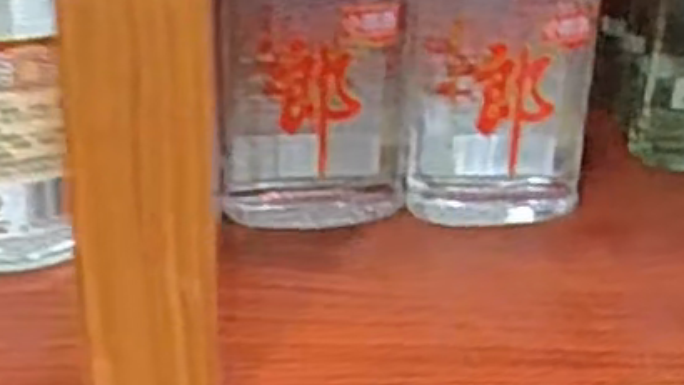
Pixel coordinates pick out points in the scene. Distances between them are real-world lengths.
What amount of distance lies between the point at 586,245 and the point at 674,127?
0.296 ft

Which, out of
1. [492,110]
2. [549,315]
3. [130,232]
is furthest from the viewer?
[492,110]

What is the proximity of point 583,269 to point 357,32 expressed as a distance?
11.4 centimetres

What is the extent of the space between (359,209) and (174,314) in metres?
0.139

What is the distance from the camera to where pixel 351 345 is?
1.021ft

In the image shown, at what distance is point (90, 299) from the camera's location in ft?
0.848

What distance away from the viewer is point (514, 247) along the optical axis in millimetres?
377

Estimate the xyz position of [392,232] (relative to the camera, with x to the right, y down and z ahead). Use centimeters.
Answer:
(1.9, 1.5, 38.8)

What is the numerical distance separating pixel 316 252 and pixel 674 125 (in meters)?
0.173

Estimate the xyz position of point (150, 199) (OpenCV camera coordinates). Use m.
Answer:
(-0.045, 0.002, 0.249)

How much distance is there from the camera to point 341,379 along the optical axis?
0.974 ft

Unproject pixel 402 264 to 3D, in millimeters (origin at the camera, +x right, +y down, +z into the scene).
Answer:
(21, 25, 362)

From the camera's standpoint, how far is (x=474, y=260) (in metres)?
0.369

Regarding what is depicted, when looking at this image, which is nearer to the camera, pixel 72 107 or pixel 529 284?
pixel 72 107

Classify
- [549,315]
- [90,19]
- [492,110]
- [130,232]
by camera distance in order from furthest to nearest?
[492,110] → [549,315] → [130,232] → [90,19]

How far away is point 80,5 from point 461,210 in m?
0.196

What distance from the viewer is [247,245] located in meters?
0.365

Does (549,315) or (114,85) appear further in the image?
(549,315)

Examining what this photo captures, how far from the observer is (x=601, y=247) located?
0.376 metres

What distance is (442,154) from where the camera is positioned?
407 millimetres

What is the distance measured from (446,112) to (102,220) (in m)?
0.183

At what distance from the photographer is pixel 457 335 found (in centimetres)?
32.2

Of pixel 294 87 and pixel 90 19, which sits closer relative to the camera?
pixel 90 19
